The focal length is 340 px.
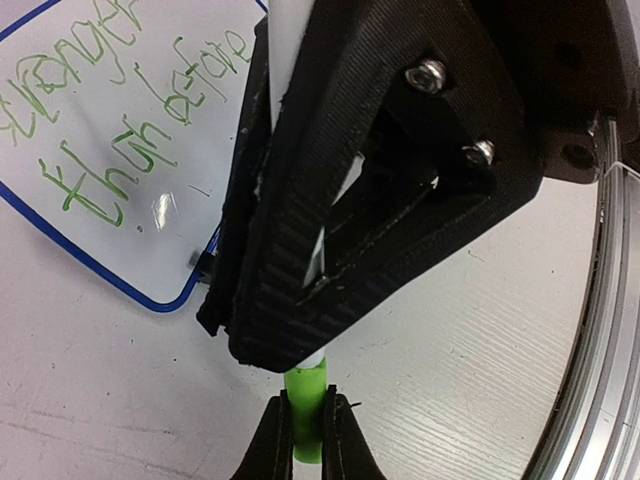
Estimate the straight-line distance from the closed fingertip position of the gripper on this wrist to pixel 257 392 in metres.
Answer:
0.126

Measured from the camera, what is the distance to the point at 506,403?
185 millimetres

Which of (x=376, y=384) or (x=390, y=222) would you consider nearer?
(x=390, y=222)

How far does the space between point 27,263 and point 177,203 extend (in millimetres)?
217

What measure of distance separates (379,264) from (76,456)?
0.880ft

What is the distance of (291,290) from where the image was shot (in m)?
0.061

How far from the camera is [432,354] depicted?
0.690 ft

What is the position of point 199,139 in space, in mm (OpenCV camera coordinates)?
(-83, -70, 236)

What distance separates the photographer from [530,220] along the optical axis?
263mm

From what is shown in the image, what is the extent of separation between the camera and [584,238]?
249 mm

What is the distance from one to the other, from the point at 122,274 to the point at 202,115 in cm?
13.2

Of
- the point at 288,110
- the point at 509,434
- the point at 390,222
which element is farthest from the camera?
the point at 509,434

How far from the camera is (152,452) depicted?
180mm

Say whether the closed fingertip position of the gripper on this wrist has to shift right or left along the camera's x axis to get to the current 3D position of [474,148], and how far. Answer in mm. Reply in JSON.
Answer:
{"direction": "right", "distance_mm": 32}

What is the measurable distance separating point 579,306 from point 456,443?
0.152 meters

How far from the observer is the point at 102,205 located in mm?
173

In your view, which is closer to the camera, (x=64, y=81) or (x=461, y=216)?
(x=461, y=216)

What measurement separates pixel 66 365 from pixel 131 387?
0.069 metres

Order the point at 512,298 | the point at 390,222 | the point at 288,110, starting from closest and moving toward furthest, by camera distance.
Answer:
the point at 288,110 → the point at 390,222 → the point at 512,298

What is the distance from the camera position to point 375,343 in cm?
21.8

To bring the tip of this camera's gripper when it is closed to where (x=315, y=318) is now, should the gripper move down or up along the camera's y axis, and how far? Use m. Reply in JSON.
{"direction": "up", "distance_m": 0.035}

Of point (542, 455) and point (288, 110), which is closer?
point (288, 110)

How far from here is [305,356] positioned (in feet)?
0.228

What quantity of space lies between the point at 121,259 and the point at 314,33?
0.179 metres

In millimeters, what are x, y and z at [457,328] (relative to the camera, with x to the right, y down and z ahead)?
(103, 66, 218)

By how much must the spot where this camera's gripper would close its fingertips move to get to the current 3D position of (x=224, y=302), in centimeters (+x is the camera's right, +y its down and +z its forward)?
(-2.0, -3.6, -2.0)

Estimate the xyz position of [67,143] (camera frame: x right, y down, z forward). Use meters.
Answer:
(-0.140, -0.052, 0.156)
